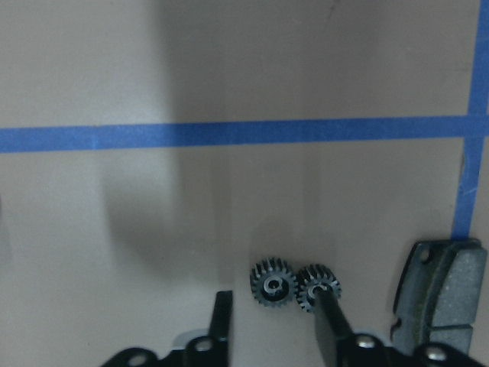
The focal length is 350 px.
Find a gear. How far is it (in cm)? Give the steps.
Location: (272, 278)
Edge pixels: (262, 260), (284, 304)
Span in the image = √((284 - 262)² + (304 - 260)²) = 49 px
Actual span ≈ 2.5 cm
Depth = focal length · actual span / span in the image = 350 · 2.5 / 49 = 17.9 cm
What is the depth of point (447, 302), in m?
0.19
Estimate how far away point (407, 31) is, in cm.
16.8
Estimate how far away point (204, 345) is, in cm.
11.1
